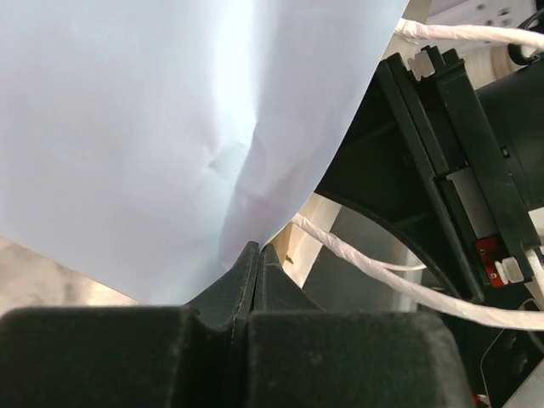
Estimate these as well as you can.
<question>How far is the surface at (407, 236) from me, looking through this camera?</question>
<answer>137mm</answer>
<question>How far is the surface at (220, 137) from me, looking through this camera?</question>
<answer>171mm</answer>
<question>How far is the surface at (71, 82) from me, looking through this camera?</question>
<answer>163mm</answer>
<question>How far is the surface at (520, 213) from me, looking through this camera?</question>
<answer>116mm</answer>
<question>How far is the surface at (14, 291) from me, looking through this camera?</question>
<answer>318mm</answer>
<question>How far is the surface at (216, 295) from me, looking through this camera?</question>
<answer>87mm</answer>
